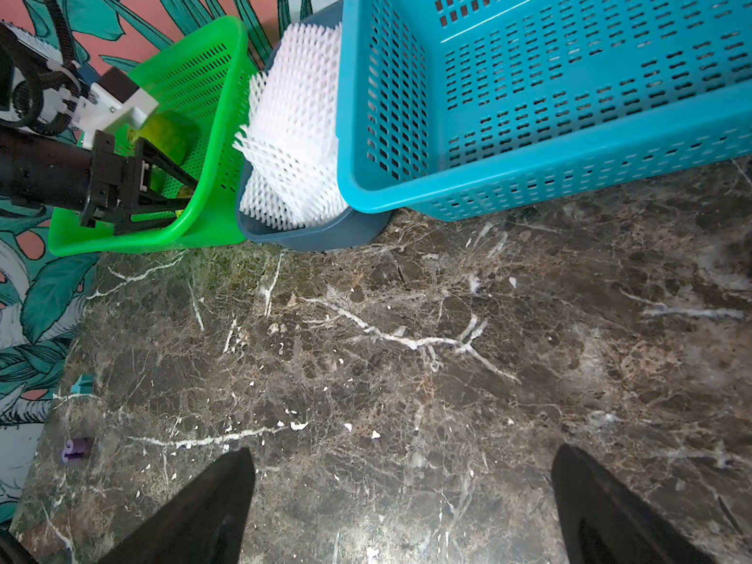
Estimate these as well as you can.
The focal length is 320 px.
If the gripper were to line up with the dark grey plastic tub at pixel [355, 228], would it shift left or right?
Left
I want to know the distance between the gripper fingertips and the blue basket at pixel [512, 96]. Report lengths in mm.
About 301mm
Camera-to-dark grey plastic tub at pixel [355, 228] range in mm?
About 290mm
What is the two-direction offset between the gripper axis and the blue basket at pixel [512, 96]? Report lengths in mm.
Right by 100mm / up by 98mm
